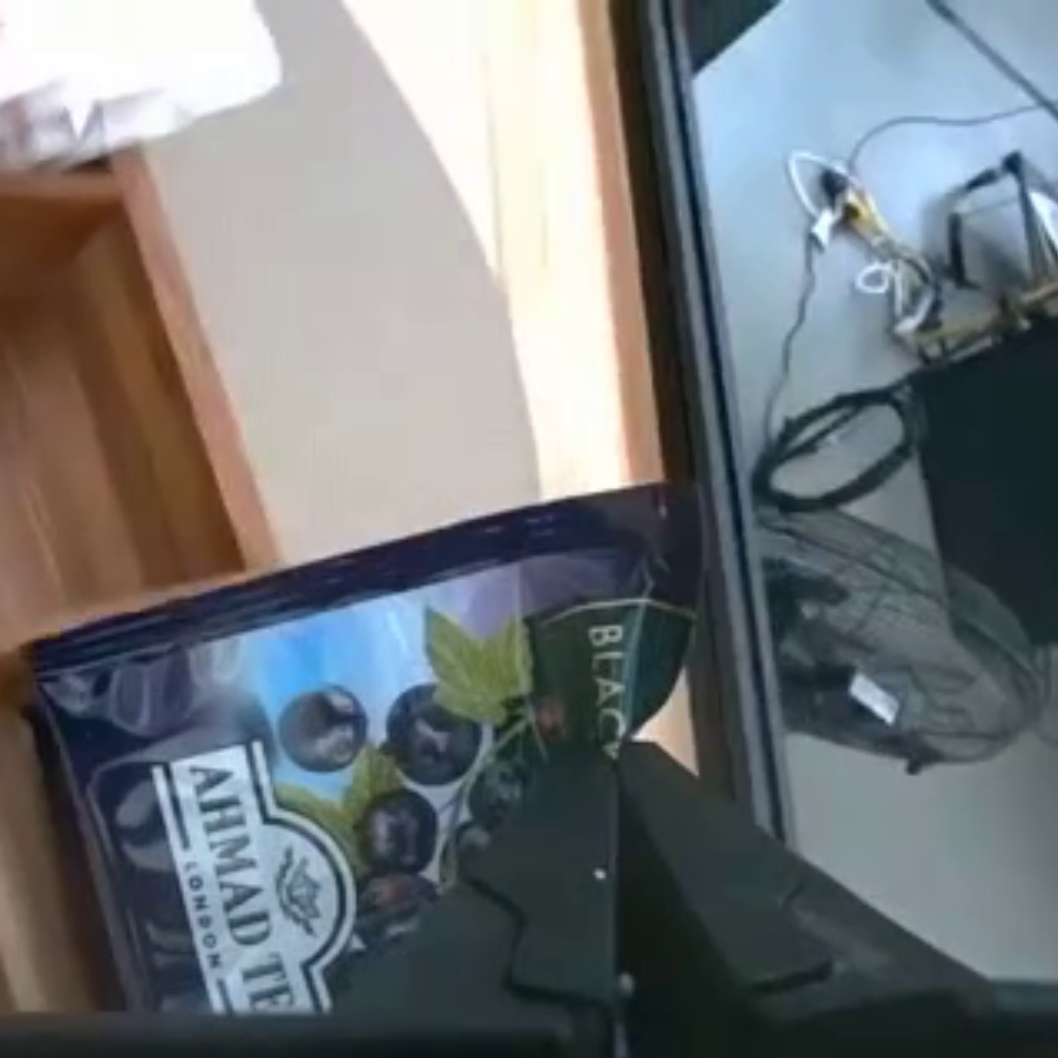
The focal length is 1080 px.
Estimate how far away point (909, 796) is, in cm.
187.6
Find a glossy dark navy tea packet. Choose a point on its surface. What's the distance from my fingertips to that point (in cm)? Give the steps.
Where the fingertips would meet: pixel (611, 791), depth ≈ 10.9 cm
Glossy dark navy tea packet: pixel (301, 726), depth ≈ 11.7 cm
Forward = object depth - fingertip depth = 11.7 - 10.9 = 0.8 cm
Right of the fingertips ≈ -3.3 cm
Down from the fingertips ≈ -0.6 cm
Distance = √(forward² + right² + down²) = √(0.8² + (-3.3)² + (-0.6)²) = 3.4 cm
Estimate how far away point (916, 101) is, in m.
2.836
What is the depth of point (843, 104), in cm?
255.8
